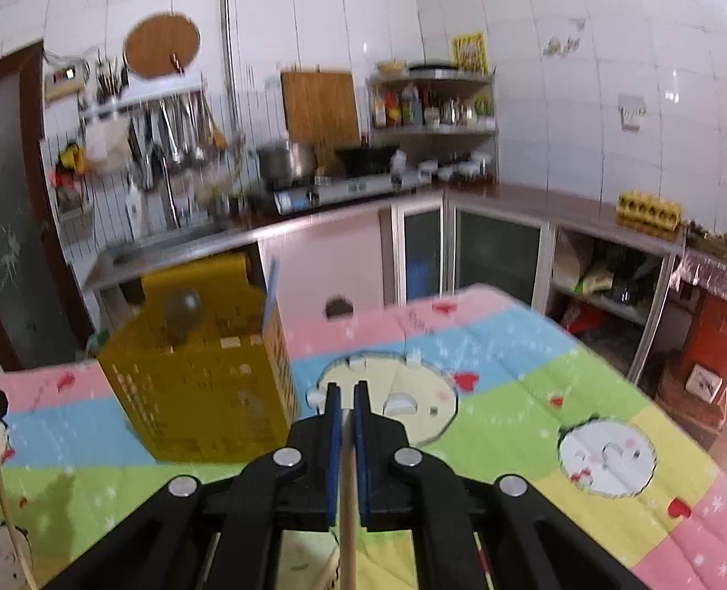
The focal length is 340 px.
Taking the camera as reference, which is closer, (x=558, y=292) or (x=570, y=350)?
(x=570, y=350)

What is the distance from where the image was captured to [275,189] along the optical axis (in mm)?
1299

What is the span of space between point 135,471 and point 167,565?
1.010 feet

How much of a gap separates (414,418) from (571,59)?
191.5cm

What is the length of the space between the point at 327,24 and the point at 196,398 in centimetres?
205.4

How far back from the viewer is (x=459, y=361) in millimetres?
372

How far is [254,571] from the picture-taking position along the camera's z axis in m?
0.04

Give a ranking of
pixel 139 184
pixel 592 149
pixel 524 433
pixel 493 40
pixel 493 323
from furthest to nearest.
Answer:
pixel 493 40, pixel 592 149, pixel 139 184, pixel 493 323, pixel 524 433

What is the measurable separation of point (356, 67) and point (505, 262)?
4.563 ft

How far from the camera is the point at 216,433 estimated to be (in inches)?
9.98

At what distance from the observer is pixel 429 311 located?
47.9cm

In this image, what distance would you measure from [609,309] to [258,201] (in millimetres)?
1492

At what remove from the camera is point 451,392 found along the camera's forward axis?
328 mm

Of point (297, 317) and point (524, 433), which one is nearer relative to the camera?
point (524, 433)

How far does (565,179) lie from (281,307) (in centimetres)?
159.5

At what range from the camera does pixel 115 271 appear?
88.7cm

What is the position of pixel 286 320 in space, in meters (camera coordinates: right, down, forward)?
(-0.304, 0.100, 1.310)

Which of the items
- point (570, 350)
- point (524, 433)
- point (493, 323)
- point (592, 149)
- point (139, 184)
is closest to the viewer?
point (524, 433)

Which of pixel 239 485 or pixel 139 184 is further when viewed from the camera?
pixel 139 184

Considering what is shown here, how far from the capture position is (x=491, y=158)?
184.3 centimetres

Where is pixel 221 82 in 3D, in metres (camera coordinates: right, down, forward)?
(-0.661, -1.024, 1.288)

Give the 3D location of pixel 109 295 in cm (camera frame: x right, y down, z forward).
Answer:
(-82.8, -0.2, 88.6)

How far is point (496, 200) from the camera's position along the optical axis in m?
1.33
